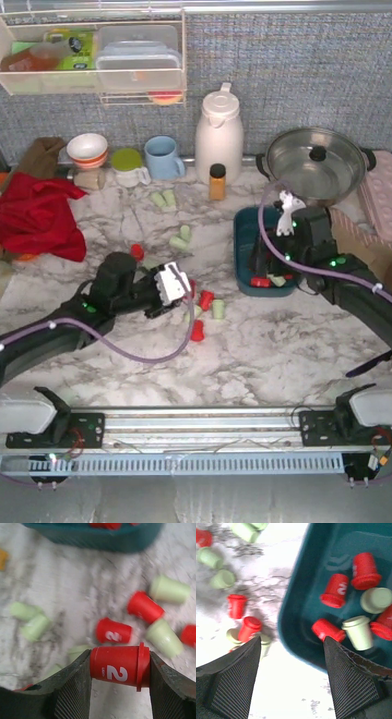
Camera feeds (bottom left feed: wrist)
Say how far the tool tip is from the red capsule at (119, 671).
0.025 m

